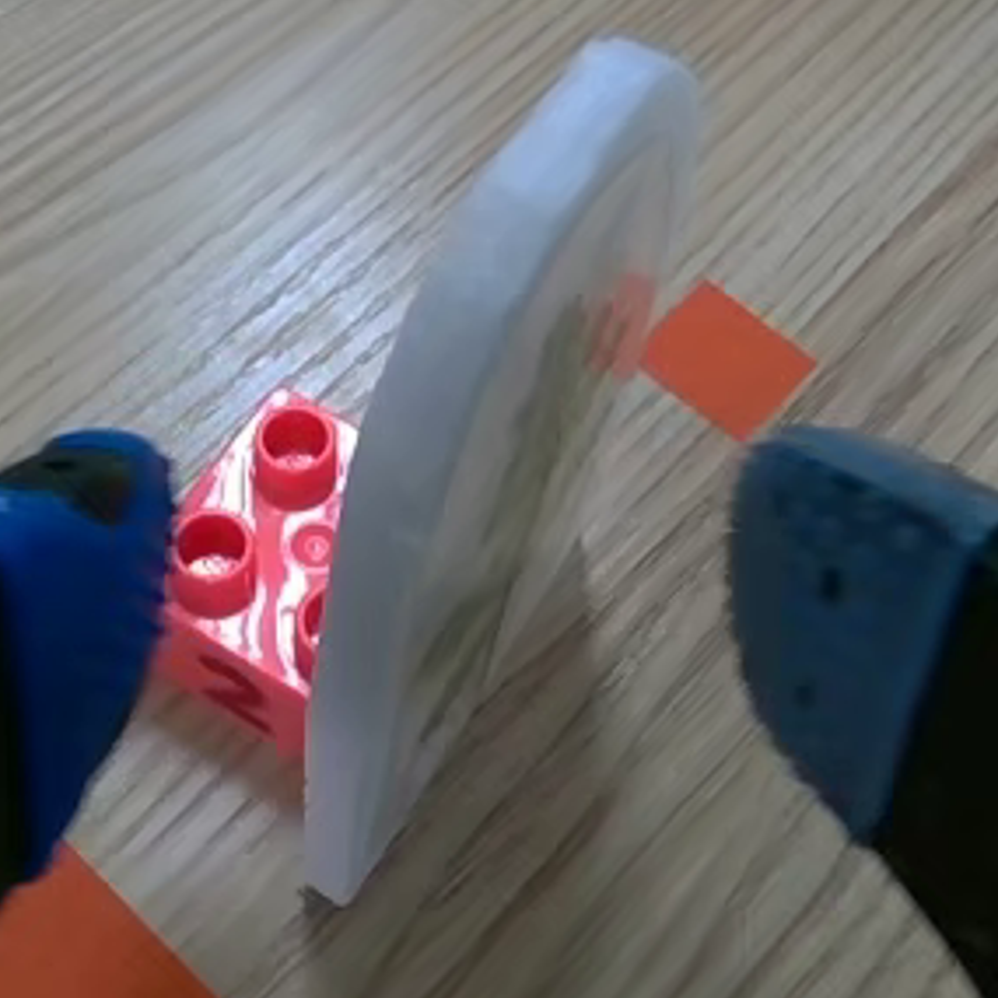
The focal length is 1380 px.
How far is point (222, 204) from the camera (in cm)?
20.3
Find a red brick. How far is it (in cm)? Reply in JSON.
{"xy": [267, 565], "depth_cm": 14.8}
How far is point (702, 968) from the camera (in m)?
0.145
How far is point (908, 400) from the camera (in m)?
0.186
